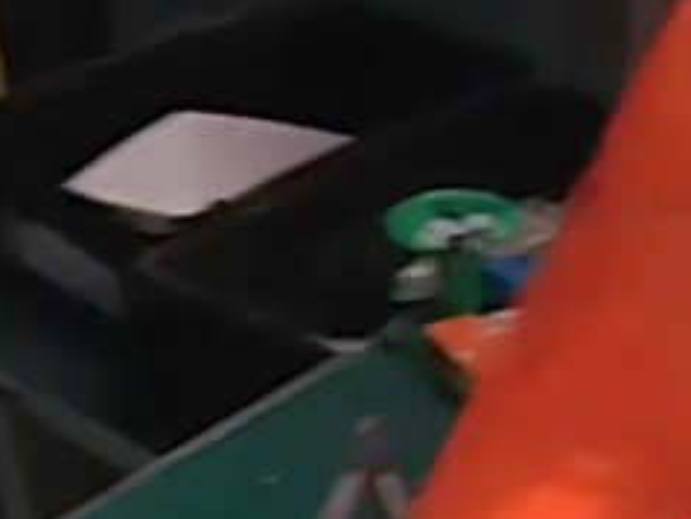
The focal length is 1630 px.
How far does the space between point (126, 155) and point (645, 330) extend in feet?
3.485

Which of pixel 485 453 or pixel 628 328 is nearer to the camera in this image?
pixel 628 328

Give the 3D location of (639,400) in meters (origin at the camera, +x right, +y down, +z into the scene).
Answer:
(0.108, 0.052, 0.593)

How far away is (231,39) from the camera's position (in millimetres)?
1735

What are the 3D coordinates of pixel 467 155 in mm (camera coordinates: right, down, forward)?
(116, -99, 1557)

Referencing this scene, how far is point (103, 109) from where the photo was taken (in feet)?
5.738

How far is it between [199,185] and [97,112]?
242mm

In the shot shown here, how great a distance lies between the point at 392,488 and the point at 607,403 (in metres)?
0.185

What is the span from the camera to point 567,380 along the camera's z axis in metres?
0.623

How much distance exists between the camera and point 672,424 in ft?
1.916

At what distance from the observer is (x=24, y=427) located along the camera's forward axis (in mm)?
1570

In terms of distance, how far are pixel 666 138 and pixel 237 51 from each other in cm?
115.4

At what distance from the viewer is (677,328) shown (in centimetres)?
57.6

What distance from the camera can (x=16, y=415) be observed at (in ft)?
5.157

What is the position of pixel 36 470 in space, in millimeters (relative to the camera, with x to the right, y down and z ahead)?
(-288, 199, 1570)

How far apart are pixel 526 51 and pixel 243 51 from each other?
0.346m

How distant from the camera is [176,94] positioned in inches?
68.96

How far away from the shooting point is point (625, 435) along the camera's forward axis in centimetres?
60.1

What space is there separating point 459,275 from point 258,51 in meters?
0.837
